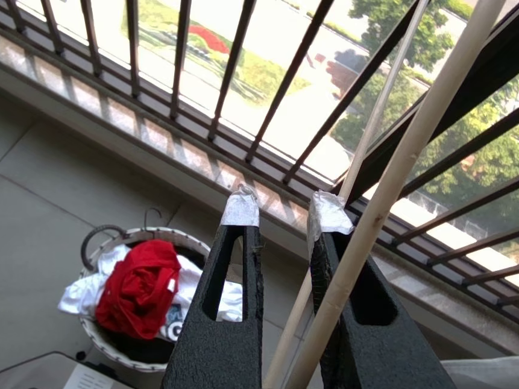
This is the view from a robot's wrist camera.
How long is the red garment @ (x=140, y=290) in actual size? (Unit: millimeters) That's around 221 mm.
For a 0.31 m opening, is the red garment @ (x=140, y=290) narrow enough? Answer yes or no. Yes
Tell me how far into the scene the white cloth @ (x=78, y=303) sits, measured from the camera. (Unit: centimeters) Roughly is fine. Maybe 90 cm.
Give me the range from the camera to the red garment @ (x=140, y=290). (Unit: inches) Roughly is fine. It's roughly 33 in from the lens.
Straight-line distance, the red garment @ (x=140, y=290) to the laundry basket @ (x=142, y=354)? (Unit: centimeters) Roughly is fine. Approximately 19 cm.
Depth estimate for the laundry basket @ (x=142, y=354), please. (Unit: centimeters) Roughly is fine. 93 cm, roughly.
